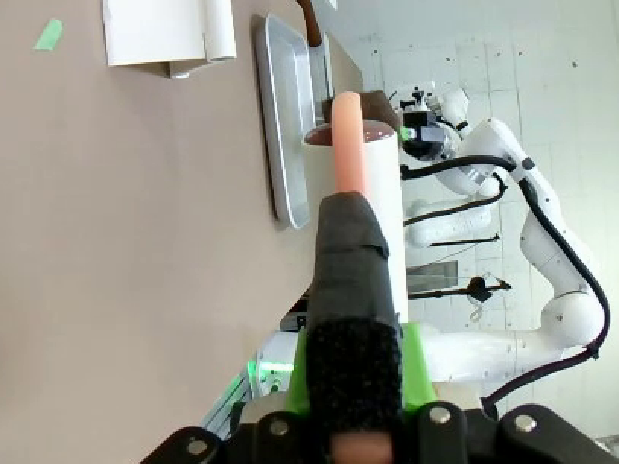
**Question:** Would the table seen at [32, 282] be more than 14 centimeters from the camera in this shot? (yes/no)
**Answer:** Yes.

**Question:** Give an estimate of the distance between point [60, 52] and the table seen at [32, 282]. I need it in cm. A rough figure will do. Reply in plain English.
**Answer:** Around 17 centimeters, point to point.

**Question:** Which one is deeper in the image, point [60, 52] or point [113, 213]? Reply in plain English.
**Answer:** It's point [113, 213].

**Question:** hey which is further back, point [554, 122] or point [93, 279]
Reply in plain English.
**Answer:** Probably point [554, 122].

